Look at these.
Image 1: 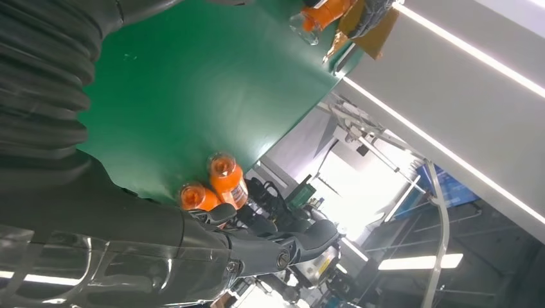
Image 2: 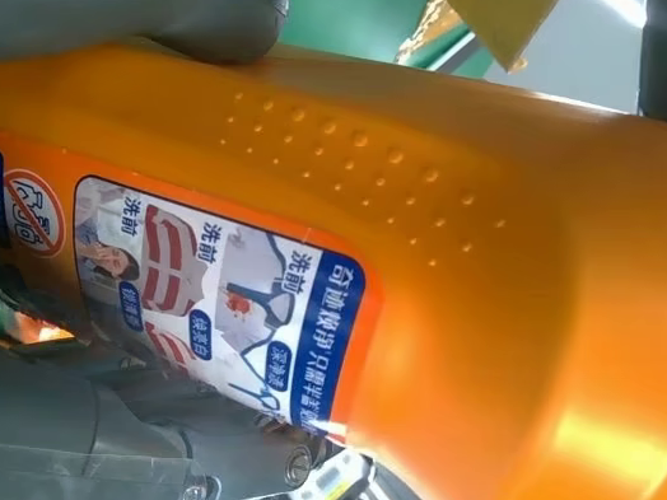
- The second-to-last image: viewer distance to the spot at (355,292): 162 centimeters
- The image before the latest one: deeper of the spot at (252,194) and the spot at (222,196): The spot at (252,194)
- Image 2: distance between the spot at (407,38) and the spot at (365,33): 9 centimeters
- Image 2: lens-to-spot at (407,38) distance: 63 centimeters
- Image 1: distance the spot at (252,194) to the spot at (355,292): 84 centimeters
